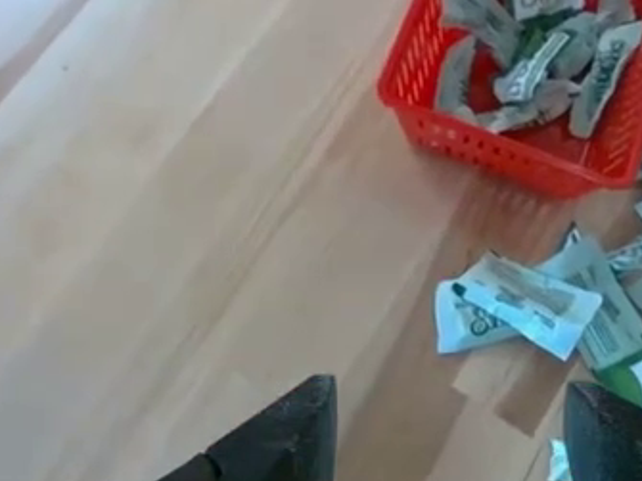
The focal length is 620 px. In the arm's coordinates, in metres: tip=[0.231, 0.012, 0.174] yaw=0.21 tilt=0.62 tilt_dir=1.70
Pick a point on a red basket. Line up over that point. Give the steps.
Red basket: at (562, 165)
Going straight down, the gripper lands at: (405, 452)
Error right in the picture: about 0.061 m
Error up in the picture: about 0.112 m
Picture right, in the arm's axes = (cos(yaw), sin(yaw)) = (cos(0.21), sin(0.21)) = (0.978, 0.208)
Picture up, in the arm's axes = (-sin(yaw), cos(yaw)) = (-0.208, 0.978)
Move = error right * picture right + error up * picture up = 0.061 * (0.978, 0.208) + 0.112 * (-0.208, 0.978) = (0.036, 0.122) m
New position = tip + move = (0.231, 0.012) + (0.036, 0.122) = (0.267, 0.134) m
Length of the move = sqrt(0.036^2 + 0.122^2) = 0.127 m
Lined up before the move (within 0.02 m)? 0.127 >= 0.02, so no
